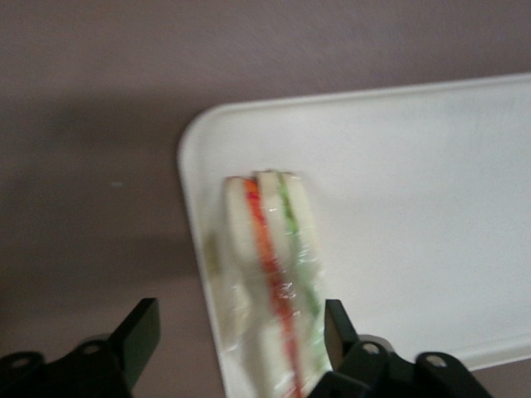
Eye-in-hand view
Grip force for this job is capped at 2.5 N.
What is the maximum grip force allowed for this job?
2.5 N
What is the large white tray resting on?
A brownish-grey surface
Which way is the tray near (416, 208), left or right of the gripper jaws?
right
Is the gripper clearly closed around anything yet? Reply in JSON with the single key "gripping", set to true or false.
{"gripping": false}
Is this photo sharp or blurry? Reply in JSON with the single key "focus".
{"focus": "blurry"}
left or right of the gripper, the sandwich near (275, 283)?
right
